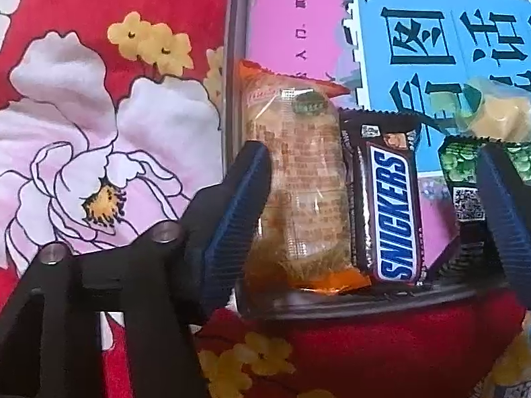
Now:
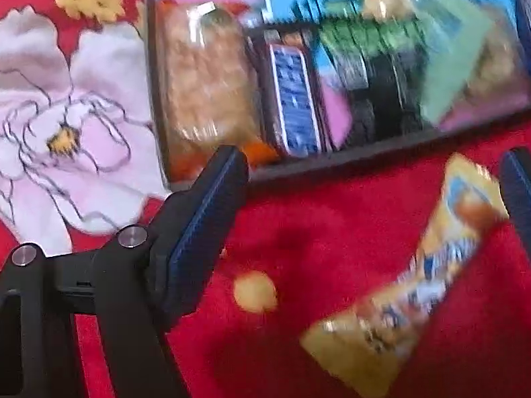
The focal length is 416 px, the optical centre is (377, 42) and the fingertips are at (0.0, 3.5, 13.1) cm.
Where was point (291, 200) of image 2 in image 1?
[373, 335]
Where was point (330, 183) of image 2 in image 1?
[419, 321]
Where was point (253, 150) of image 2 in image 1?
[342, 275]
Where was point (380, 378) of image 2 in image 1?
out of view
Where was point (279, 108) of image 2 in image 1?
[376, 225]
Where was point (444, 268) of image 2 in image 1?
out of view
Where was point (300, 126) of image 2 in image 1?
[397, 251]
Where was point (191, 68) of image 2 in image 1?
[279, 167]
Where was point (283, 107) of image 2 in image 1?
[380, 225]
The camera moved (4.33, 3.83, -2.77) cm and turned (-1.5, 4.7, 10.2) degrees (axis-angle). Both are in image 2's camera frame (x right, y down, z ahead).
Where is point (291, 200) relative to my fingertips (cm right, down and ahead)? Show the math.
Same point in image 1: (373, 335)
Lens distortion: too large to triangulate
Depth by eye ≈ 16.5 cm
Right of the camera ≈ -3.7 cm
Down from the camera ≈ 6.7 cm
From the fingertips = (right, down, depth) − fingertips = (-3.7, 6.7, 16.5) − (0.0, 3.5, 13.1) = (-3.7, 3.2, 3.4) cm
If I closed now, would that point be between the fingertips? no
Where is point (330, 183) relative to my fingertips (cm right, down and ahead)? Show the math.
Same point in image 1: (419, 321)
Lens distortion: too large to triangulate
Depth by eye ≈ 17.3 cm
Right of the camera ≈ -2.1 cm
Down from the camera ≈ 6.1 cm
From the fingertips = (right, down, depth) − fingertips = (-2.1, 6.1, 17.3) − (0.0, 3.5, 13.1) = (-2.1, 2.6, 4.2) cm
If I closed now, would that point be between the fingertips? no
